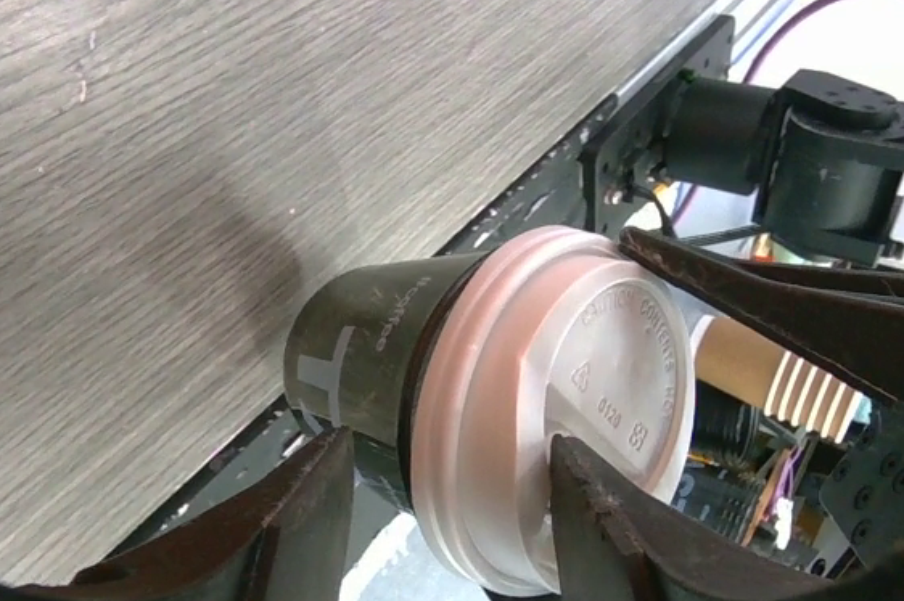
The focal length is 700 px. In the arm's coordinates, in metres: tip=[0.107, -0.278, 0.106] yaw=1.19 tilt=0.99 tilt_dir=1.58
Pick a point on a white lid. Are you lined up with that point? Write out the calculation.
White lid: pixel (562, 355)
Where the gripper would land, going straight down: (353, 400)
Gap right in the image ~ 0.020 m
Gap up in the image ~ 0.018 m
Image right, in the arm's axes = (cos(yaw), sin(yaw)) = (cos(1.19), sin(1.19)) = (0.372, 0.928)
Image up, in the arm's axes = (-sin(yaw), cos(yaw)) = (-0.928, 0.372)
Move = gap right * image right + gap up * image up = 0.020 * (0.372, 0.928) + 0.018 * (-0.928, 0.372) = (-0.009, 0.025) m
New position = tip + move = (0.107, -0.278) + (-0.009, 0.025) = (0.098, -0.253) m
Distance to move = sqrt((-0.009)**2 + 0.025**2) = 0.027 m
Lined up (within 0.02 m)? 0.027 >= 0.02, so no
